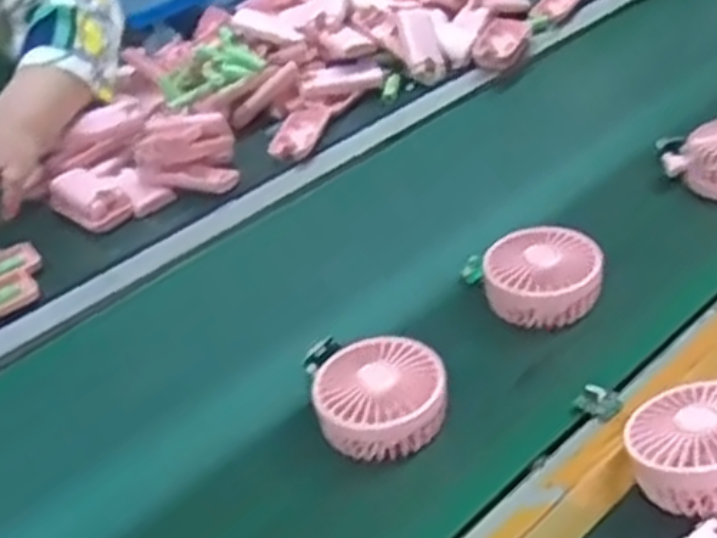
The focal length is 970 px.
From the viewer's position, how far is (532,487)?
24.16 inches

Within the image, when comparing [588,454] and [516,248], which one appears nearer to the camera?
[588,454]

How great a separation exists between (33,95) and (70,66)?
5.7cm

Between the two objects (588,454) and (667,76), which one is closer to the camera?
(588,454)

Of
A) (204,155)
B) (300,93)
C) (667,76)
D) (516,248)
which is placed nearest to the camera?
(516,248)

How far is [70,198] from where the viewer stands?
37.83 inches

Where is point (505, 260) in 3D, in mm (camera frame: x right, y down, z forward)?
(115, -7, 754)

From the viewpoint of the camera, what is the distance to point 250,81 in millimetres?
1043

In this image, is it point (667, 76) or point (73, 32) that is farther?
point (667, 76)

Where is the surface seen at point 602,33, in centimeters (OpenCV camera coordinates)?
(40.2, -38.7, 158.0)

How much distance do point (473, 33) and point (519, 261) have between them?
0.480 m

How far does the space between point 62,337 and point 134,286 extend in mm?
85

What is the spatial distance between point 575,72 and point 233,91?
76.7cm

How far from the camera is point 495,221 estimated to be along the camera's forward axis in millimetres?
1644

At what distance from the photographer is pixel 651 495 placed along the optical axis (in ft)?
1.850

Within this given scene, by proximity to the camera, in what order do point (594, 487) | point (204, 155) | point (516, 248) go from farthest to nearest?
point (204, 155) > point (516, 248) > point (594, 487)

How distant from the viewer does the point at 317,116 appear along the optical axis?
1.057 m

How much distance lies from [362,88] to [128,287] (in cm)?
35.7

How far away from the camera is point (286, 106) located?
108.6 cm

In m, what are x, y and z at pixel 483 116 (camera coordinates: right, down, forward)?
(0.211, -0.255, 1.621)

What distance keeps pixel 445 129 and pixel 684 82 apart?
1.354 feet

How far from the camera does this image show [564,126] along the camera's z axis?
1.637 meters

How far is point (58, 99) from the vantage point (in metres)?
1.014
